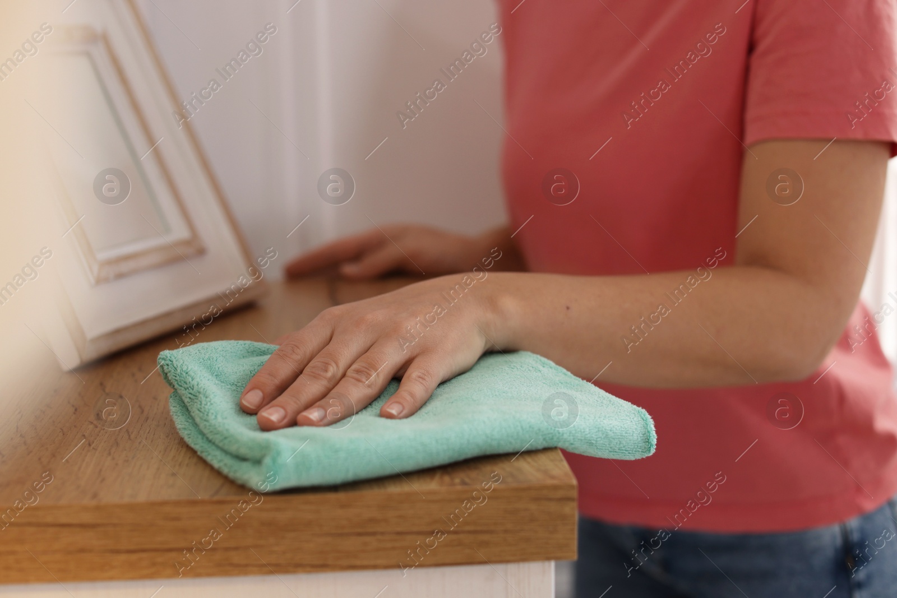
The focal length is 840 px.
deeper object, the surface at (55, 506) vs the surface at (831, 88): the surface at (831, 88)
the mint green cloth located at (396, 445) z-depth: 511 mm
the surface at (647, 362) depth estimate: 690 mm
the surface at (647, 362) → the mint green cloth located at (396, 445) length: 266 mm
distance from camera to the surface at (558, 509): 510 mm
